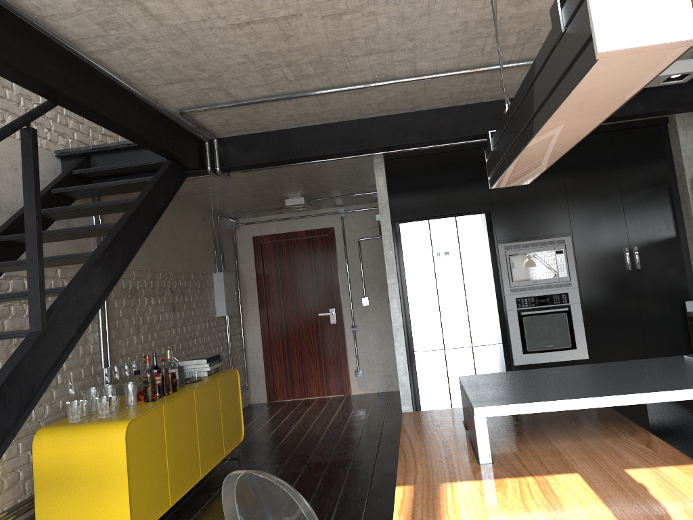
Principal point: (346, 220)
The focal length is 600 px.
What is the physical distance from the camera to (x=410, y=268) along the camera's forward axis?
16.3ft

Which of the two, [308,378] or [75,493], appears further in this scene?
[308,378]

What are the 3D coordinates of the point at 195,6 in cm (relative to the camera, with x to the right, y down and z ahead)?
(-56, -80, 224)

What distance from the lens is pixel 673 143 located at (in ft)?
15.8

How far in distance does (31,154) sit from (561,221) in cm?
393

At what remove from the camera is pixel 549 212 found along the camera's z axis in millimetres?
4901

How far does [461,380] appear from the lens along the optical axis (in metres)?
2.59

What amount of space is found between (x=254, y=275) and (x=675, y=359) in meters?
6.18

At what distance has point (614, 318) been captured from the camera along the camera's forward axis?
4760 millimetres

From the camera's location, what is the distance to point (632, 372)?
2.36m

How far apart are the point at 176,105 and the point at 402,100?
134 cm

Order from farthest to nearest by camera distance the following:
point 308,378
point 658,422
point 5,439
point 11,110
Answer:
point 308,378 > point 11,110 > point 658,422 > point 5,439

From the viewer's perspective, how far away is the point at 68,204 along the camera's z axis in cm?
381

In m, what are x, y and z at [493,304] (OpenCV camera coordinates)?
(1.20, 0.68, 4.88)

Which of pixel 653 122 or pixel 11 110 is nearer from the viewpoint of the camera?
pixel 11 110

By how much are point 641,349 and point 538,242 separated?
1144 mm

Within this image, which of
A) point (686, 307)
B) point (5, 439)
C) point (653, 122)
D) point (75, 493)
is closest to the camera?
point (5, 439)

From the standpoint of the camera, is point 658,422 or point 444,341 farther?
point 444,341

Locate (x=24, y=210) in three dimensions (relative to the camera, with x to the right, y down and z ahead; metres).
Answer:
(-1.24, -0.04, 2.30)

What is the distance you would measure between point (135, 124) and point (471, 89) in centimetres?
193

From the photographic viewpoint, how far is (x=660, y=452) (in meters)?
1.96

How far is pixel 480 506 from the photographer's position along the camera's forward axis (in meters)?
1.67

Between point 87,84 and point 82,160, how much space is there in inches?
62.8
